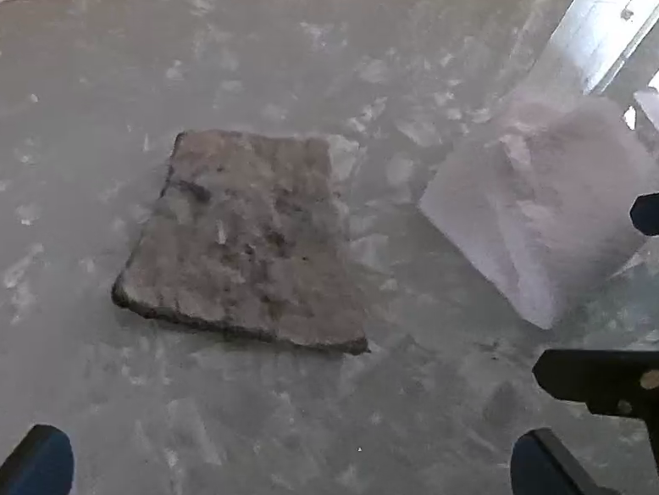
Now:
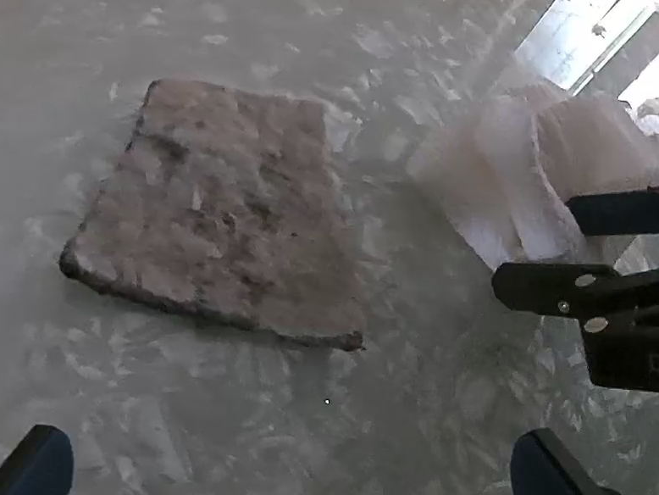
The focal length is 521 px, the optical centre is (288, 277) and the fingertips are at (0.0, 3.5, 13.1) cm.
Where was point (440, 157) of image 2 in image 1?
[441, 177]
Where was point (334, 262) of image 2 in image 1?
[339, 279]
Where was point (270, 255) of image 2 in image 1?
[285, 277]
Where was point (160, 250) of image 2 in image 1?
[193, 278]
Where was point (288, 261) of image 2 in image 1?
[300, 281]
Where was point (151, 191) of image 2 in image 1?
[182, 230]
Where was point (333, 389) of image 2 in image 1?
[344, 386]
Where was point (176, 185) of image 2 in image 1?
[203, 223]
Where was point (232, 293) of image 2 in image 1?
[254, 311]
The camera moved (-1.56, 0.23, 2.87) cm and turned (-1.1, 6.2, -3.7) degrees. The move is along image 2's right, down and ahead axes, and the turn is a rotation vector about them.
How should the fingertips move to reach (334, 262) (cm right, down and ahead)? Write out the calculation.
Same point in image 1: (339, 279)
Lens distortion: small
Without the rotation = (339, 279) rotated by (1.1, -6.2, 3.7) degrees = (283, 270)
Disparity in x = 283 - 334 = -51 px
Pixels from centre = 283 - 288 = -5 px
Depth = (focal length * move right - pixels from centre * move ahead) / disparity = (521 * (-1.56) - (-5) * 2.87) / (-51) = (-812.76 - (-14.35)) / (-51) = -798.41 / (-51) = 15.7 cm
Right of the camera = (x - centre x) * depth / focal length = (334 - 288) * 15.7 / 521 = 1.4 cm
Down from the camera = (y - centre y) * depth / focal length = (262 - 277) * 15.7 / 521 = -0.5 cm
Offset = (right, down, depth) - fingertips = (1.4, -0.5, 15.7) - (0.0, 3.5, 13.1) = (1.4, -4.0, 2.6) cm
If I closed now, would that point be between the fingertips? no
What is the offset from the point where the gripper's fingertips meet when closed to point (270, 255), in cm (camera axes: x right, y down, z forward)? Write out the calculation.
Same point in image 1: (285, 277)
Lens distortion: small
Without the rotation = (285, 277) rotated by (1.1, -6.2, 3.7) degrees = (229, 265)
Disparity in x = 229 - 270 = -41 px
Pixels from centre = 229 - 288 = -59 px
Depth = (focal length * move right - pixels from centre * move ahead) / disparity = (521 * (-1.56) - (-59) * 2.87) / (-41) = (-812.76 - (-169.33)) / (-41) = -643.43 / (-41) = 15.7 cm
Right of the camera = (x - centre x) * depth / focal length = (270 - 288) * 15.7 / 521 = -0.5 cm
Down from the camera = (y - centre y) * depth / focal length = (255 - 277) * 15.7 / 521 = -0.7 cm
Offset = (right, down, depth) - fingertips = (-0.5, -0.7, 15.7) - (0.0, 3.5, 13.1) = (-0.5, -4.2, 2.6) cm
If I closed now, would that point be between the fingertips? no
